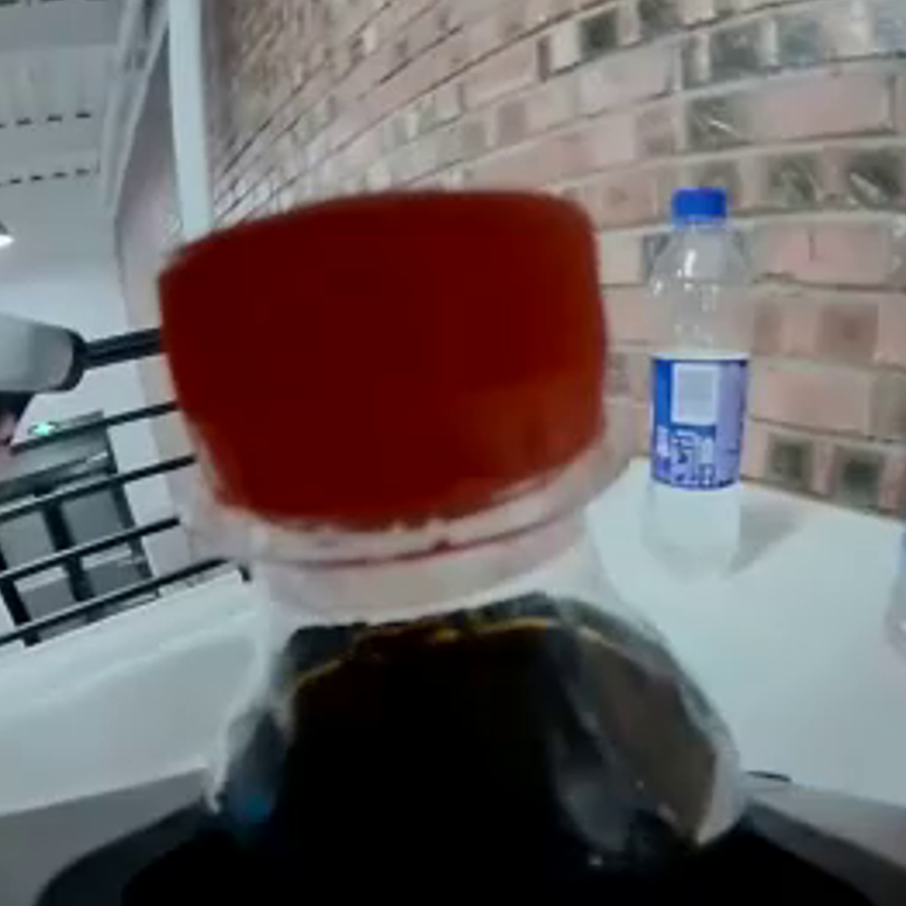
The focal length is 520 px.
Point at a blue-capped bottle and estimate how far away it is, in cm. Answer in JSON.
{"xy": [703, 281], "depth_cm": 26.6}
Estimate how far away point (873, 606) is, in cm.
28.4
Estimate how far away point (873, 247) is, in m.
0.330
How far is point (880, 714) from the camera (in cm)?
20.9
